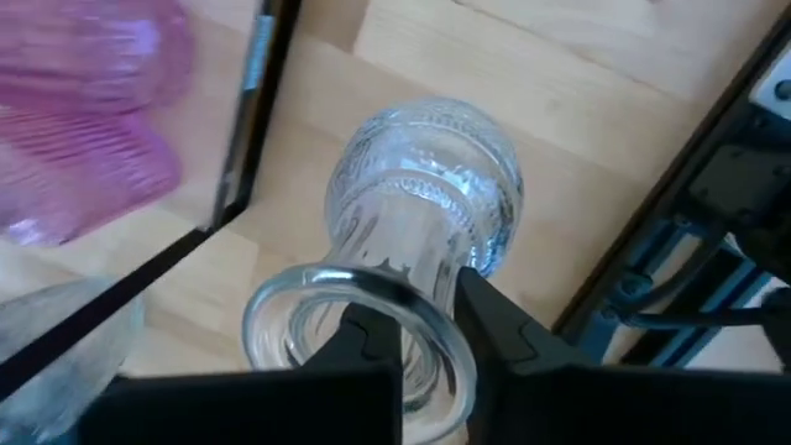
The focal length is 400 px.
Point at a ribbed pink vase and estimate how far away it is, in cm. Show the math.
Location: (89, 166)
Endpoints: (90, 115), (90, 230)
Apparent size = 230 - 115 = 115 px
True size: about 5.0 cm
Depth = focal length * true size / apparent size = 400 * 5.0 / 115 = 17.4 cm
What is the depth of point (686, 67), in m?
0.201
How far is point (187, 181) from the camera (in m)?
0.219
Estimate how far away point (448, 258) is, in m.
0.108
